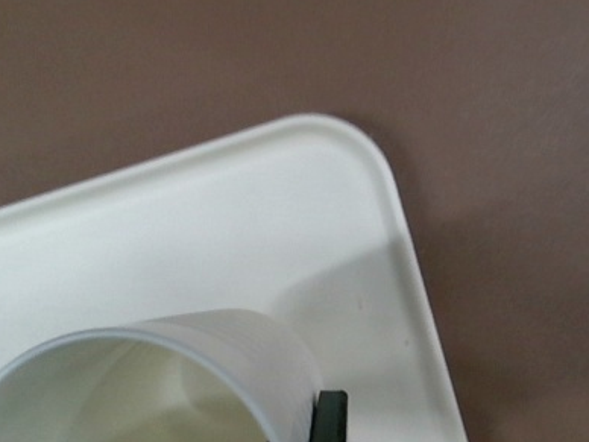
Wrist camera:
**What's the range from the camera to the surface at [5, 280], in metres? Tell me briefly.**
The surface at [5, 280] is at a depth of 0.259 metres.

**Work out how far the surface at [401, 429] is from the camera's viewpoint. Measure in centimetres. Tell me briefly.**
The camera is separated from the surface at [401, 429] by 22.2 centimetres.

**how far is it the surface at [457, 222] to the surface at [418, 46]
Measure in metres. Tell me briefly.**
distance from the surface at [457, 222] to the surface at [418, 46] is roughly 0.069 metres

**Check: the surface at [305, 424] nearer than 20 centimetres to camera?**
yes

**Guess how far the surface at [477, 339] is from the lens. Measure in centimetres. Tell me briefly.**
Looking through the camera, the surface at [477, 339] is about 21.8 centimetres away.

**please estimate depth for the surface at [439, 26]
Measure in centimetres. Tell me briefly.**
From where the picture was taken, the surface at [439, 26] is about 21.7 centimetres away.

